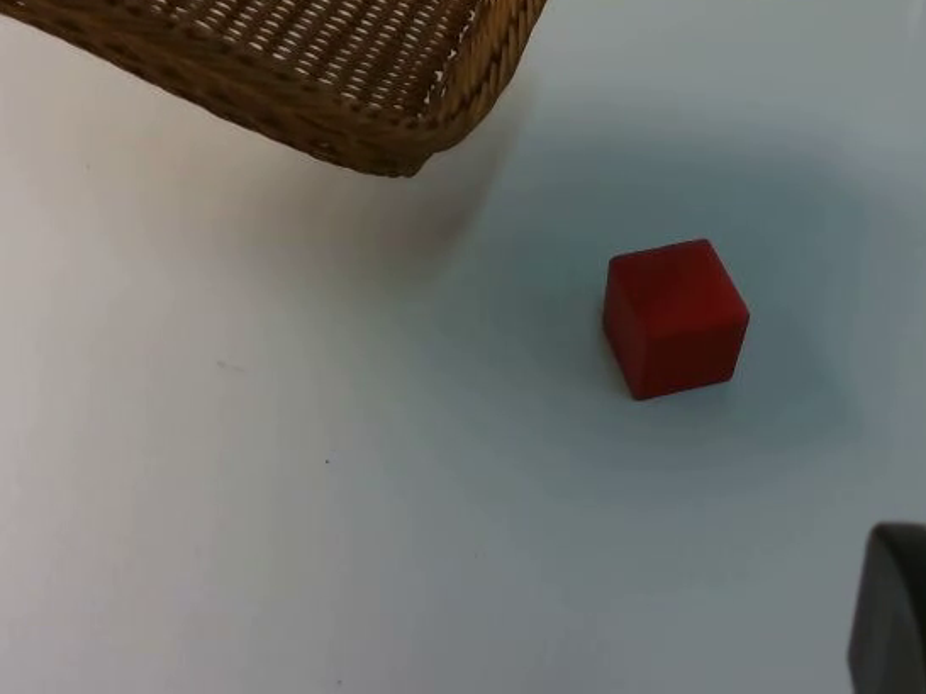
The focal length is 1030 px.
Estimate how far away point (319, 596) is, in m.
0.42
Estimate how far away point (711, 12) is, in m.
0.70
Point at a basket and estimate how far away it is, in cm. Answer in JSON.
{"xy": [348, 19], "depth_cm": 51.3}
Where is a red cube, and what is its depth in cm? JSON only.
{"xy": [675, 316], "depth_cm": 45.2}
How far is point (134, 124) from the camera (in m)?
0.60
